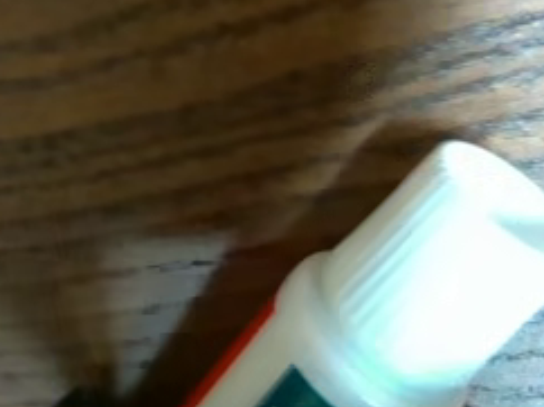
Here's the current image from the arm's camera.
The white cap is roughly 0.7 in across.
